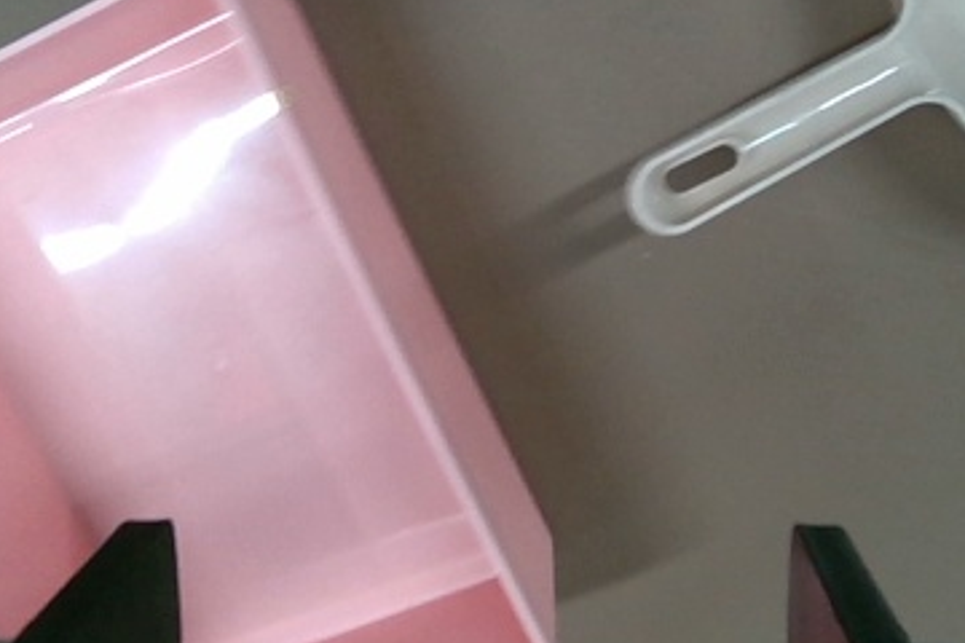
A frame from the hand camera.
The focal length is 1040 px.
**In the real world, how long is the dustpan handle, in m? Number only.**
0.141

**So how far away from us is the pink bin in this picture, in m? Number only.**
0.498

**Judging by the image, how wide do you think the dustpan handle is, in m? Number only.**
0.036

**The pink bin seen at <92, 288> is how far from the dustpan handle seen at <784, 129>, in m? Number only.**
0.334

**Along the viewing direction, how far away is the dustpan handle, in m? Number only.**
0.454

